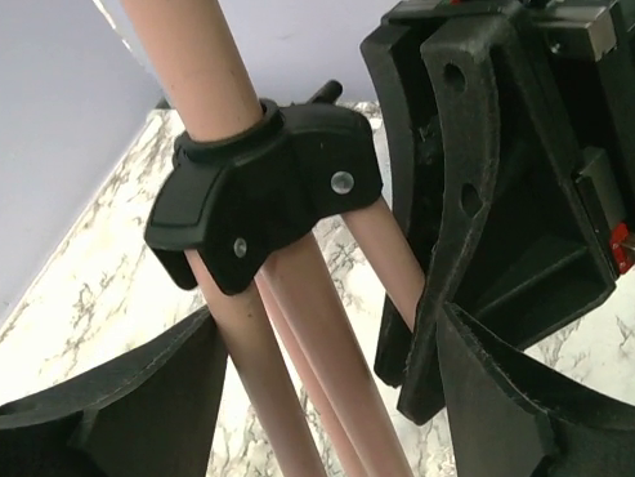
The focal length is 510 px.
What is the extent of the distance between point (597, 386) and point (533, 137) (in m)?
0.311

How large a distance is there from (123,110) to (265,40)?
24.9cm

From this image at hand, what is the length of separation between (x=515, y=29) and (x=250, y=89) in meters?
0.062

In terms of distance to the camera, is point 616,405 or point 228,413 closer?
point 616,405

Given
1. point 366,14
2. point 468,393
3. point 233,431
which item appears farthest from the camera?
point 366,14

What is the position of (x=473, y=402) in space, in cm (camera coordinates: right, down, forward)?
(3.2, 3.4, 10.1)

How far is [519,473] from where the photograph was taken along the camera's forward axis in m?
0.073

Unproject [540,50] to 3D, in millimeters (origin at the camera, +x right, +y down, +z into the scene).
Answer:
(53, -44, 117)

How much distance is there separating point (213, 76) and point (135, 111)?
745mm

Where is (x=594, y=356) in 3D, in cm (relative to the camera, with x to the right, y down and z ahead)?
(21.5, 9.2, 37.2)

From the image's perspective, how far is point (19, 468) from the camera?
0.190 feet

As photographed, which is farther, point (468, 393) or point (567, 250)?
point (567, 250)

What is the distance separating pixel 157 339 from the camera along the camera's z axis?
115mm

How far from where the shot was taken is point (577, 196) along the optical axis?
13.7cm

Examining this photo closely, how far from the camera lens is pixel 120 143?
2.527 feet

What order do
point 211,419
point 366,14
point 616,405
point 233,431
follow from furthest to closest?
1. point 366,14
2. point 233,431
3. point 211,419
4. point 616,405

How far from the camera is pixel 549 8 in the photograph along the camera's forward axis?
11.7cm

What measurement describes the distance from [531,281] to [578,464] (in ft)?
0.350

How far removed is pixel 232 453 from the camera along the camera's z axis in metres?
0.423

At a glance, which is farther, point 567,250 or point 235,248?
point 567,250

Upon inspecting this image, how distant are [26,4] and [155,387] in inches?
27.77

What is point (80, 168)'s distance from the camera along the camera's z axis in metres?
0.713

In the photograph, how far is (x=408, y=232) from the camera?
166mm
